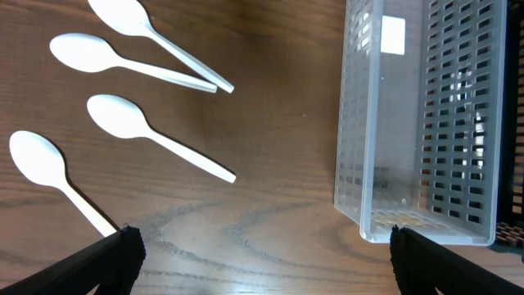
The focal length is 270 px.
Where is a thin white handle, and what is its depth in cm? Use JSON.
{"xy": [197, 159], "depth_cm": 28.2}
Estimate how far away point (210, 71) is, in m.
0.286
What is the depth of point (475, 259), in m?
0.335
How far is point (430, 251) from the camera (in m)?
0.074
